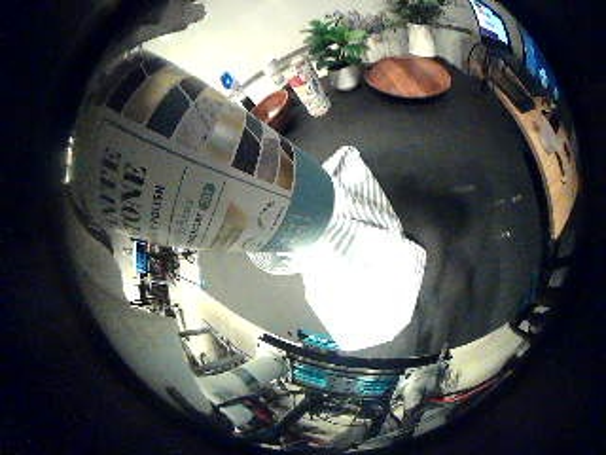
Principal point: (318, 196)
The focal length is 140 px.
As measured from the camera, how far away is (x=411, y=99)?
1.004 feet

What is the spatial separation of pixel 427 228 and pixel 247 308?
1.572ft

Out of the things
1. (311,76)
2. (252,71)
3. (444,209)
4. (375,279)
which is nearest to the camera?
(375,279)

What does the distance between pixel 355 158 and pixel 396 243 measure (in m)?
0.184

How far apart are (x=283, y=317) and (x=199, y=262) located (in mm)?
486

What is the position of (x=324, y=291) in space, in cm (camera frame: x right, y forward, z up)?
(0.4, 20.9, -16.6)

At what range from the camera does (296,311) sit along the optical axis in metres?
0.245

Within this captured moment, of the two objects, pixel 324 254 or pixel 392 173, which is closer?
pixel 324 254

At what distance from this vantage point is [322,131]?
38.7 centimetres

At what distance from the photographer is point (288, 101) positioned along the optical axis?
14.75 inches

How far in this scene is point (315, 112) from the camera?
408 millimetres

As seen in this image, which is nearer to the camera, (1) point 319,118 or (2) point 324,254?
(2) point 324,254

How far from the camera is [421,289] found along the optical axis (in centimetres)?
17.8

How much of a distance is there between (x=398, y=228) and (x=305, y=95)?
392 mm

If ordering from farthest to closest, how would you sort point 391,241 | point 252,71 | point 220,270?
point 252,71 → point 220,270 → point 391,241

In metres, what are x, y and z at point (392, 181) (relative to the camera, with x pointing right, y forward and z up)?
(0.140, 0.264, 0.022)

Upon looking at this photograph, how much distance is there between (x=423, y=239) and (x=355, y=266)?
0.467ft

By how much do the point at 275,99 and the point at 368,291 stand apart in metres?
0.597

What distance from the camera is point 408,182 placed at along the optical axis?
0.250 m

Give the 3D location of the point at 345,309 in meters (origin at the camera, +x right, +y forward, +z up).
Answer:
(0.037, 0.183, -0.188)

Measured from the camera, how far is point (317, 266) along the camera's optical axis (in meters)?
0.213

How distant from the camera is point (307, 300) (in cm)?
22.8
